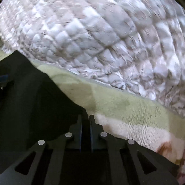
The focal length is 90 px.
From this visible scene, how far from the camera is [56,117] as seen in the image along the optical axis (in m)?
0.113

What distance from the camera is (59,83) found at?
0.501ft

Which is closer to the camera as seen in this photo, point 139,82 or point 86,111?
point 86,111

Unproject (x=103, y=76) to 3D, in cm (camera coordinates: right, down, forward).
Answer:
(2.5, -3.5, 19.0)

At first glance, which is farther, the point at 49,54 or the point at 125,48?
the point at 49,54

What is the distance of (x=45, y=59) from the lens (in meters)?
0.205

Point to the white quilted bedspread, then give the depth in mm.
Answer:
(99, 42), 137 mm

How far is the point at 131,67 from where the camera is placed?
0.511 ft

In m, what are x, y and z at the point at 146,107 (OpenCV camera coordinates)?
(0.099, 0.026, 0.137)

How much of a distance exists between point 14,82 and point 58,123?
141 millimetres

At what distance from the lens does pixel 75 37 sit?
0.139 metres

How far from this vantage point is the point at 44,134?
3.77 inches

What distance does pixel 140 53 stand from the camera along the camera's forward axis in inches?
5.11

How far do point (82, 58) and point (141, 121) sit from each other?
166 millimetres

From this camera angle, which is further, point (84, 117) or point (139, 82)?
point (139, 82)

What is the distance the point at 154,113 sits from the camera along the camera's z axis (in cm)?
12.6

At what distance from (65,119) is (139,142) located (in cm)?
11.4

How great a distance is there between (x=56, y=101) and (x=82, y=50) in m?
0.110
